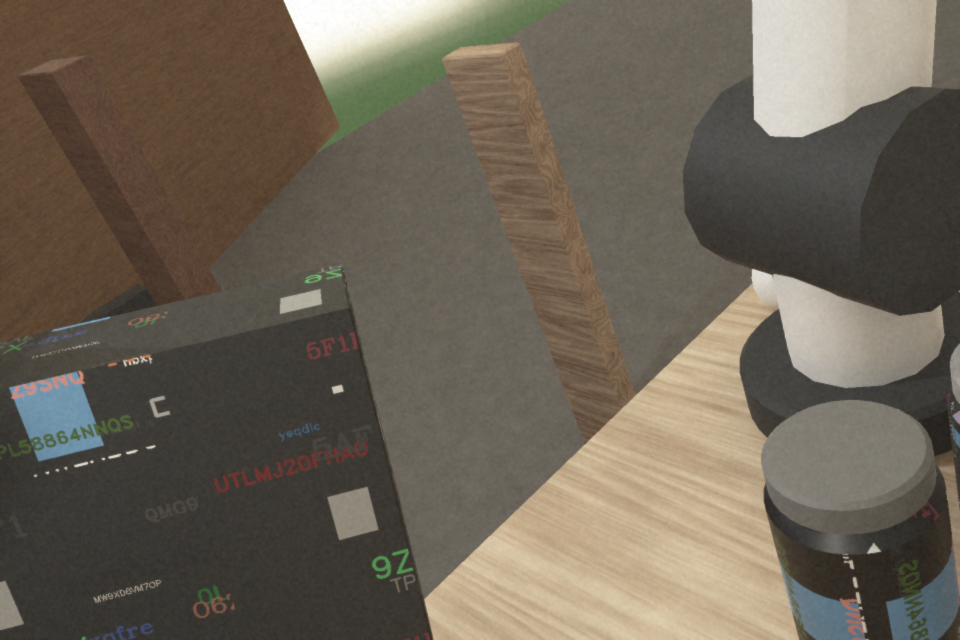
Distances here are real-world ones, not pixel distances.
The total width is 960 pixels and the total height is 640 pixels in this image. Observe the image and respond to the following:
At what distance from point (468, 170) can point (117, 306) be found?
1.52m

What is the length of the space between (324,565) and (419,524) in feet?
5.88

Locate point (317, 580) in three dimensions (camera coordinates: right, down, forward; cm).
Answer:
(-5.7, 9.1, 32.0)

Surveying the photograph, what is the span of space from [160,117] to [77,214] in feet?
2.28

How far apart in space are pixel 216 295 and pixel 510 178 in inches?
55.14

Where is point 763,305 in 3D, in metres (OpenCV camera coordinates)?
(0.203, -0.010, 0.652)

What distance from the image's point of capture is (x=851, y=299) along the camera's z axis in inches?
18.03

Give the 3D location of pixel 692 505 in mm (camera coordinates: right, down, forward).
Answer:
(119, 104, 513)

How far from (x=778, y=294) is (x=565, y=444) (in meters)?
1.66

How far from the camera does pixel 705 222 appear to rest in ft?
1.63

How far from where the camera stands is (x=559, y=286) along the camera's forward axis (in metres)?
1.79

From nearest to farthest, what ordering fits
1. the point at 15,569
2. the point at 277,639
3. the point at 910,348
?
the point at 15,569 < the point at 277,639 < the point at 910,348

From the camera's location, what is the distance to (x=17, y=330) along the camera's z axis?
10.010 ft

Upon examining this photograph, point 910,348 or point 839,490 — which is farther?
point 910,348

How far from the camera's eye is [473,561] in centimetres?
53.5

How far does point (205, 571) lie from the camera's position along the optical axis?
0.31 meters

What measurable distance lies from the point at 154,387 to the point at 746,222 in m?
0.31

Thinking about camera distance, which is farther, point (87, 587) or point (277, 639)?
point (277, 639)

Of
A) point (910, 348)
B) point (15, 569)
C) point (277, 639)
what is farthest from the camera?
point (910, 348)

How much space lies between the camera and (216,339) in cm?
28.6

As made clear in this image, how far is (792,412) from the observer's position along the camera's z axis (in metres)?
0.50

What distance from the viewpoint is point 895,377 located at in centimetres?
48.8
